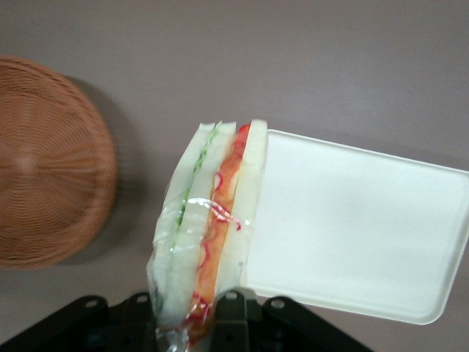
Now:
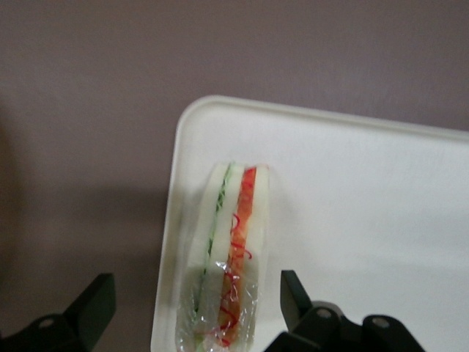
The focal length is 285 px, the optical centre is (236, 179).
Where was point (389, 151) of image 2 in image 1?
[365, 163]
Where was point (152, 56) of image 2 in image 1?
[233, 99]
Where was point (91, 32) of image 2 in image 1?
[197, 83]
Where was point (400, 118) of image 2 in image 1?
[372, 145]
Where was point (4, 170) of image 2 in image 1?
[136, 162]
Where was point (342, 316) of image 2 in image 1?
on the gripper
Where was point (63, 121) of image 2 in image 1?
[175, 134]
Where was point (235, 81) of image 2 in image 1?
[281, 118]
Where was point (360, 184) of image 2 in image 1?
[348, 181]
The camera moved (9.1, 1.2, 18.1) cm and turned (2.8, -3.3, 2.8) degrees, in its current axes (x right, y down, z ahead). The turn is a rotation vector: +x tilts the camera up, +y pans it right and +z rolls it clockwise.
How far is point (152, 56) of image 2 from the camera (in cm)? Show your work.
In image 1: (233, 99)
Lens distortion: small
Corrected for the turn = (233, 99) rotated by (-2.8, 3.3, -2.8) degrees = (246, 114)
Shift in x = 246 - 152 = 94 px
Pixels from centre = 246 - 236 = 10 px
Depth = (focal length * move right - pixels from centre * move ahead) / shift = (285 * 9.1 - 10 * 18.1) / 94 = (2593.5 - 181) / 94 = 2412.5 / 94 = 25.7 cm
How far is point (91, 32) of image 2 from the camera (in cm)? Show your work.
In image 1: (197, 83)
Lens distortion: small
Corrected for the turn = (197, 83) rotated by (-2.8, 3.3, -2.8) degrees = (210, 100)
Shift in x = 210 - 91 = 119 px
Pixels from centre = 210 - 236 = -26 px
Depth = (focal length * move right - pixels from centre * move ahead) / shift = (285 * 9.1 - (-26) * 18.1) / 119 = (2593.5 - (-470.6)) / 119 = 3064.1 / 119 = 25.7 cm
